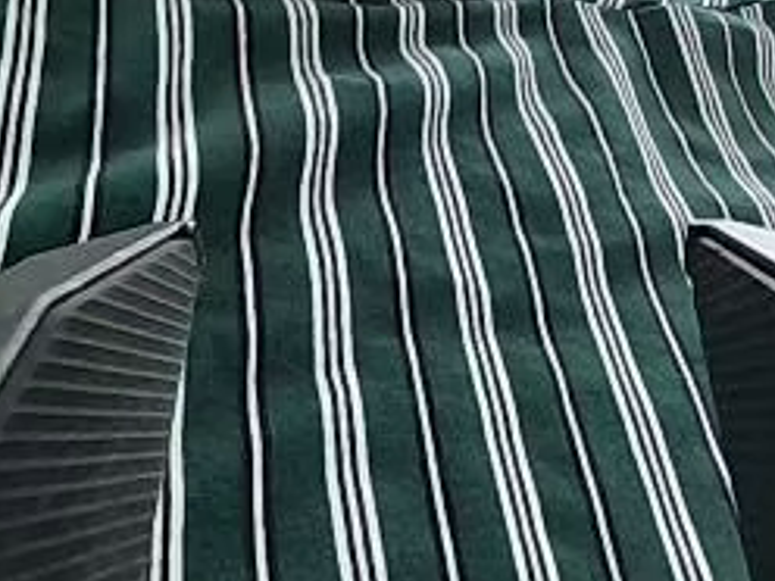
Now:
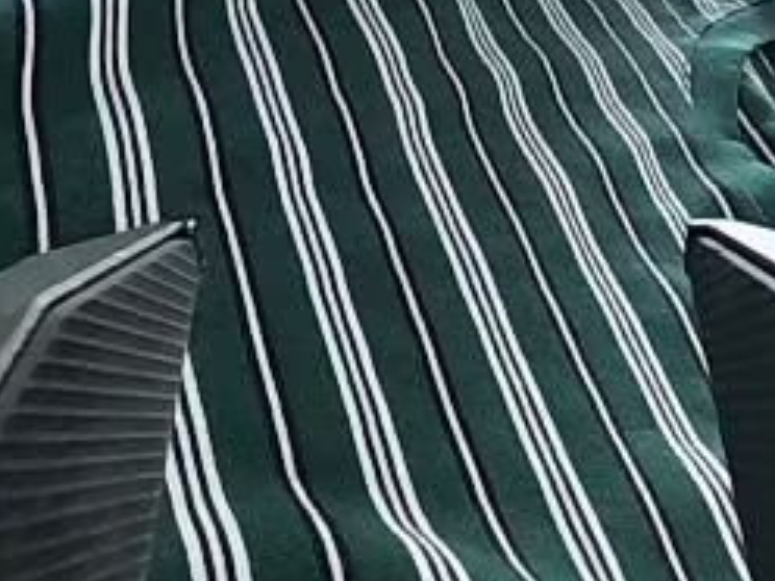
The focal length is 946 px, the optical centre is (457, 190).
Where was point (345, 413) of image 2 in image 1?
[514, 568]
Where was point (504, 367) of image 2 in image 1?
[673, 535]
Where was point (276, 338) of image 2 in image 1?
[452, 482]
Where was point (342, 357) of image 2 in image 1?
[513, 508]
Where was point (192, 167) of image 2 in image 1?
[384, 300]
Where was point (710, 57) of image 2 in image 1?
out of view
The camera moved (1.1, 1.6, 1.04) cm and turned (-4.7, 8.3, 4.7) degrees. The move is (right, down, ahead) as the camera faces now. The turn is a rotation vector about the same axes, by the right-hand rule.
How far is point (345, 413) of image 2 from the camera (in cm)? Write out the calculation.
Same point in image 1: (514, 568)
Lens distortion: small
Corrected for the turn = (514, 568) rotated by (4.7, -8.3, -4.7) degrees = (404, 480)
Shift in y = 480 - 413 = 67 px
Pixels from centre = 480 - 190 = 290 px
Depth = (focal length × move down - pixels from centre × move ahead) / shift = (946 × 1.6 - 290 × 1.04) / 67 = (1513.6 - 301.6) / 67 = 1212 / 67 = 18.1 cm
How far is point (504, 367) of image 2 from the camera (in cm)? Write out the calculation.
Same point in image 1: (673, 535)
Lens distortion: small
Corrected for the turn = (673, 535) rotated by (4.7, -8.3, -4.7) degrees = (552, 430)
Shift in y = 430 - 367 = 63 px
Pixels from centre = 430 - 190 = 240 px
Depth = (focal length × move down - pixels from centre × move ahead) / shift = (946 × 1.6 - 240 × 1.04) / 63 = (1513.6 - 249.6) / 63 = 1264 / 63 = 20.1 cm
